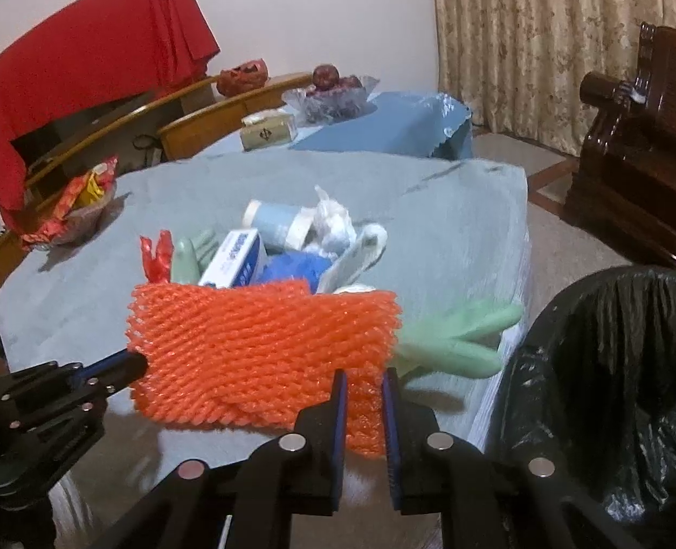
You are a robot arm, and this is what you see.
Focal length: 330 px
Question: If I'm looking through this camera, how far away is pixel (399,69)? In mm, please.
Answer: 2004 millimeters

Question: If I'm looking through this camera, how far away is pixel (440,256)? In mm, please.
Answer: 304 millimeters

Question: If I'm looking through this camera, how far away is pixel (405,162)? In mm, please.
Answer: 477 millimeters

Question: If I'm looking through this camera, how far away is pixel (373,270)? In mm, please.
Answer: 308 millimeters

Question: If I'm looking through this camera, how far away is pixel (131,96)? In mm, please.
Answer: 1130 millimeters

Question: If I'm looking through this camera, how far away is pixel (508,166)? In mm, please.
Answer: 406 millimeters

